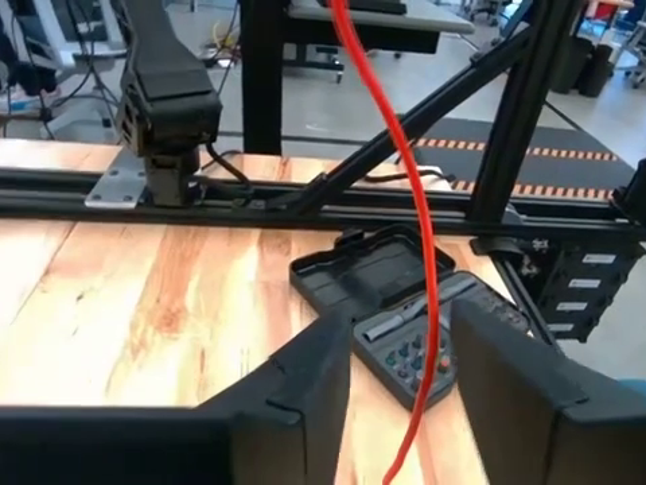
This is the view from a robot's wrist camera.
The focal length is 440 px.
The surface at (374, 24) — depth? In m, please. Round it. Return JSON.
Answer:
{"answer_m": 0.78}
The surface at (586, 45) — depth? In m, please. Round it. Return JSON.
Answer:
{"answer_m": 3.58}
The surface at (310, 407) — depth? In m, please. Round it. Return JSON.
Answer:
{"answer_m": 0.06}
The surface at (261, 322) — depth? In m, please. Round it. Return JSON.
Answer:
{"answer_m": 0.39}
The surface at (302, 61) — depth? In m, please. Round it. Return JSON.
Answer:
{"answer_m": 3.45}
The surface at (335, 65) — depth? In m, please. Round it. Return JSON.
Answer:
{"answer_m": 3.42}
